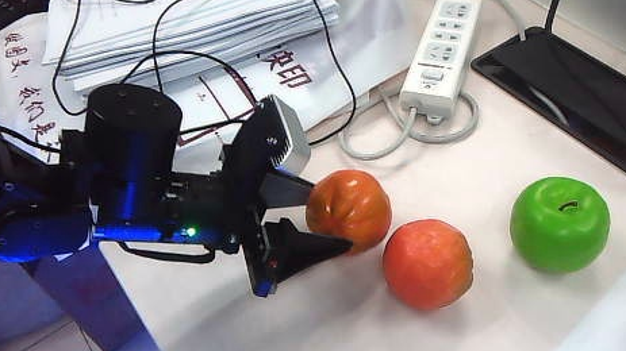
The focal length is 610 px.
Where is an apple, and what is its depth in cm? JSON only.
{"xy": [561, 219], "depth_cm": 49.5}
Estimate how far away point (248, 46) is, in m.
0.71
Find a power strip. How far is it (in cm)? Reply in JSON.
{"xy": [436, 77], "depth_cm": 65.7}
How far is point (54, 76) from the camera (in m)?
0.69
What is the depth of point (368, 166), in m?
0.64
